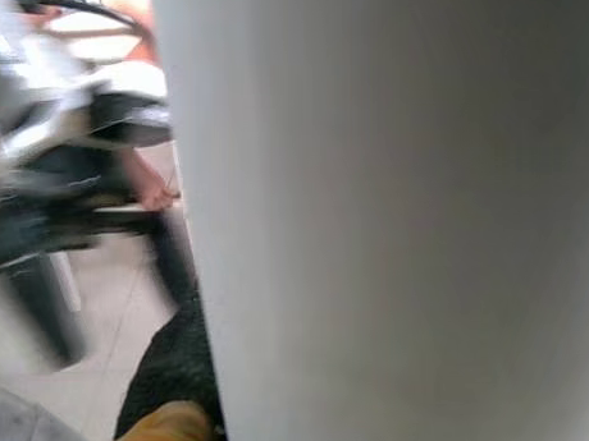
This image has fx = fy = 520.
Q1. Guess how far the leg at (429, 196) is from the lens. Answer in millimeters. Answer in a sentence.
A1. The range from the camera to the leg at (429, 196) is 45 mm.

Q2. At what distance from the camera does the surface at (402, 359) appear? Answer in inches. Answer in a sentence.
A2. Seen from the camera, the surface at (402, 359) lies at a depth of 2.1 in.

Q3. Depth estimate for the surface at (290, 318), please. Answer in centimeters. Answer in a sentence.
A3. Looking through the camera, the surface at (290, 318) is about 5.7 cm away.

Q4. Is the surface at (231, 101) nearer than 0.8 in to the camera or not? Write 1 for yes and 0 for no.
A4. 0

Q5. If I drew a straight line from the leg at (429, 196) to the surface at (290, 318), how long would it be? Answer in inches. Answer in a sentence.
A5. The distance separating the leg at (429, 196) and the surface at (290, 318) is roughly 0.8 in.

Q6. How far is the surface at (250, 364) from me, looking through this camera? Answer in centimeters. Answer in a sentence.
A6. In camera coordinates, the surface at (250, 364) has a depth of 6.3 cm.

